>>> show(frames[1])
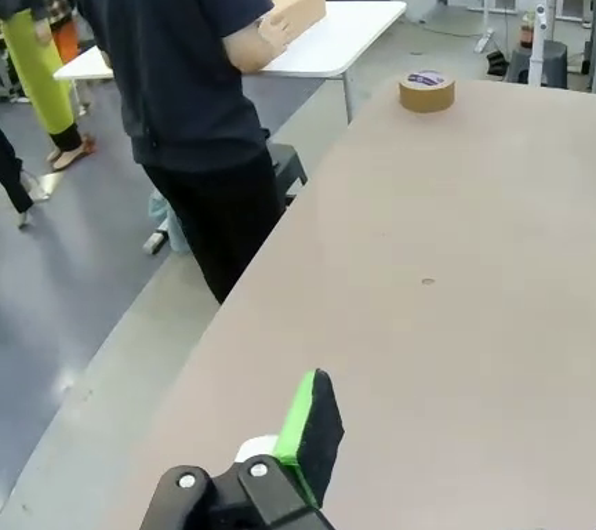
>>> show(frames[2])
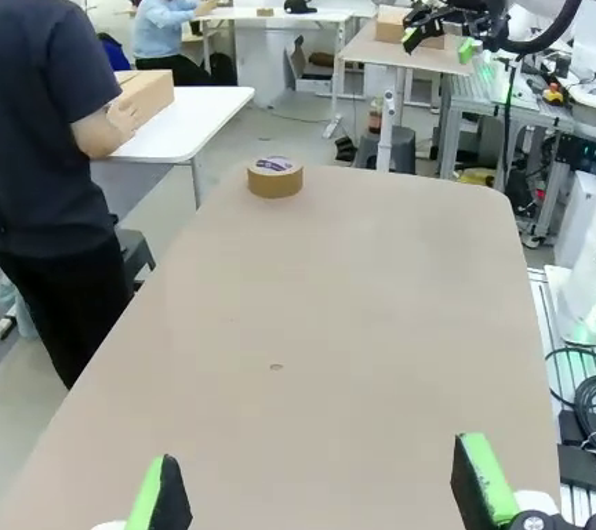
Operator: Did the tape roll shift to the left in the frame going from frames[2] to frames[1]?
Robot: no
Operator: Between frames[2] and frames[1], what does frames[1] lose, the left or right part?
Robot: right
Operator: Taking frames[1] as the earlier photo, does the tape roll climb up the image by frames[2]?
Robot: no
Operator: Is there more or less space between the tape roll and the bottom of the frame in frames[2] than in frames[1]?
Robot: less
